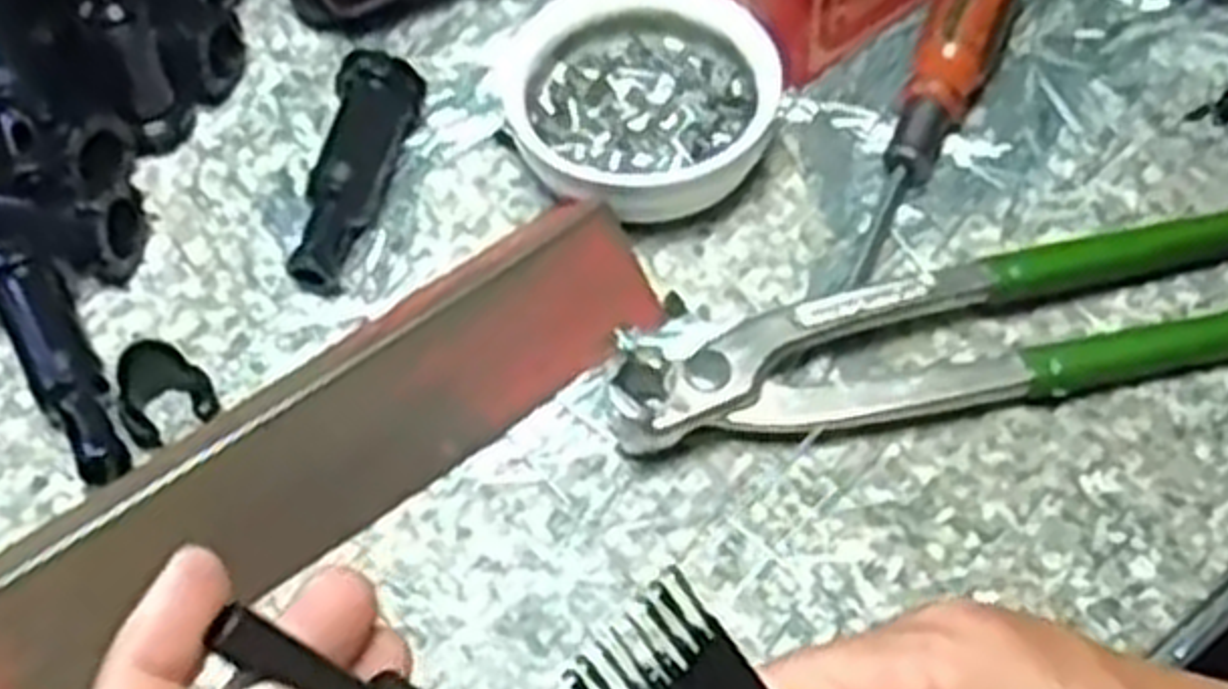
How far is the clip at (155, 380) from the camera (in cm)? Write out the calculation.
Edges: (158, 340), (204, 422)
Real span: about 2.3 cm
Span in pixels = sqrt((204 - 158)^2 + (422 - 340)^2) = 94 px
Focal length: about 1550 px
Distance = focal length * real span / span in pixels = 1550 * 2.3 / 94 = 37.9 cm
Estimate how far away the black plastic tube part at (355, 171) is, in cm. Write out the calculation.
Edges: (391, 54), (326, 294)
Real span: about 6.6 cm
Span in pixels = sqrt((391 - 326)^2 + (294 - 54)^2) = 249 px
Distance = focal length * real span / span in pixels = 1550 * 6.6 / 249 = 41.1 cm
